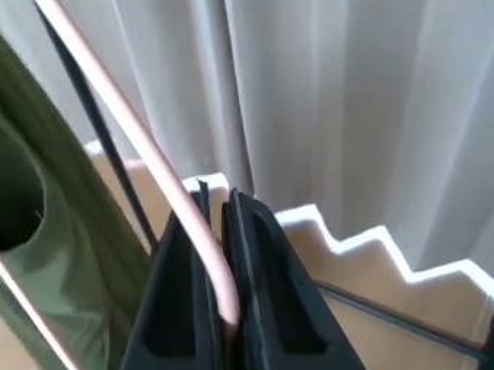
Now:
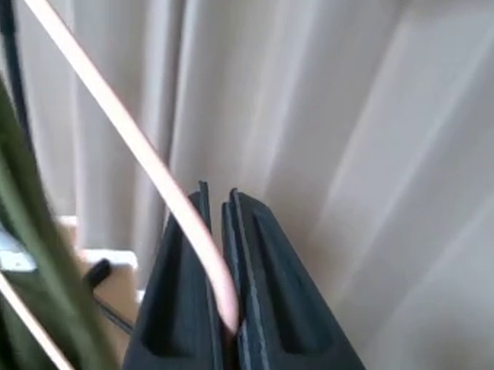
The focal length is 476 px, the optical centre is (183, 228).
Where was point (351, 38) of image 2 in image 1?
out of view
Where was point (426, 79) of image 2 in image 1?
out of view
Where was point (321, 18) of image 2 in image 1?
out of view
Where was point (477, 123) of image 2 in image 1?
out of view
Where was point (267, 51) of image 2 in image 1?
out of view
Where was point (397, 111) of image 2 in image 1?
out of view
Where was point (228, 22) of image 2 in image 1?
out of view
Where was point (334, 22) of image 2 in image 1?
out of view
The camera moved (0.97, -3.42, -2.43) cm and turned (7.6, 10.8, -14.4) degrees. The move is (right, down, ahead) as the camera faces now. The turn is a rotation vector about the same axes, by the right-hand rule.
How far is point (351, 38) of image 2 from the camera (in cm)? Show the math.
Match in image 1: out of view, so can't triangulate
Estimated depth ≈ 52.7 cm
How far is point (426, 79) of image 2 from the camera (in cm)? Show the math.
Match in image 1: out of view, so can't triangulate
Estimated depth ≈ 57.2 cm
